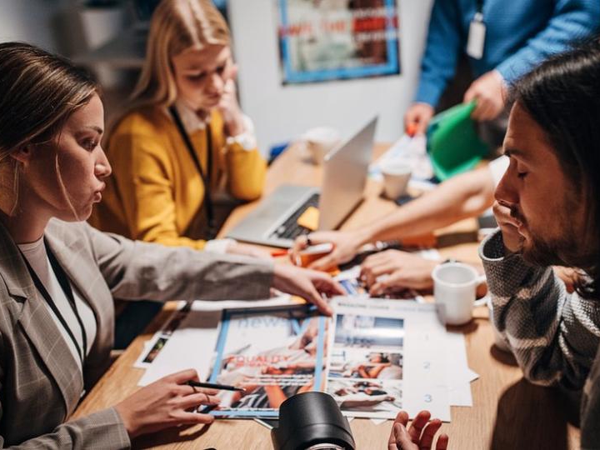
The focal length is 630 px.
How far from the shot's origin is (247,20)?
250 centimetres

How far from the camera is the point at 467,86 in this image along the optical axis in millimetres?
2914

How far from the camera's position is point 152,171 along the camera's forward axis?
1.79 meters

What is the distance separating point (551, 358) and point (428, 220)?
64 centimetres

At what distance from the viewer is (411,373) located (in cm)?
119

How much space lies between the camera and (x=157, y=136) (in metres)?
1.83

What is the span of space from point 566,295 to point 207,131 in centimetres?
128

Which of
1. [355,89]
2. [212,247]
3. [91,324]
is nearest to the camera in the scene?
[91,324]

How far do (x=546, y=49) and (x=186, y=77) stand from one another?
4.26ft

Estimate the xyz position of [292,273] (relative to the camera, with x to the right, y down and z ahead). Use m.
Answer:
(-0.02, 0.11, 1.45)

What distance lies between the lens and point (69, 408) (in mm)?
1149

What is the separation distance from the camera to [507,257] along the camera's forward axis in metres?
1.14

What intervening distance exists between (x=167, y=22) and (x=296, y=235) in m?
0.70

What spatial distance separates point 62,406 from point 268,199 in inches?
39.5

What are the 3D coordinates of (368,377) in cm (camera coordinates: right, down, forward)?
(13, 28, 118)

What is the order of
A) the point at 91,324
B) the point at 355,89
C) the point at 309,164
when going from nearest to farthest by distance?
the point at 91,324 → the point at 309,164 → the point at 355,89

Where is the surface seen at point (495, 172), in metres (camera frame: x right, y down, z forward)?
(0.52, -0.14, 1.69)

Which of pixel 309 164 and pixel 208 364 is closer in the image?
pixel 208 364

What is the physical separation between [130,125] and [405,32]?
4.25 ft

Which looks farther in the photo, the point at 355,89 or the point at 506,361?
the point at 355,89

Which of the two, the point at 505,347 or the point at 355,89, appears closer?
the point at 505,347

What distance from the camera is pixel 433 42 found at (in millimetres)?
2577

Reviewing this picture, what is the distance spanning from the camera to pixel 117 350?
5.28ft
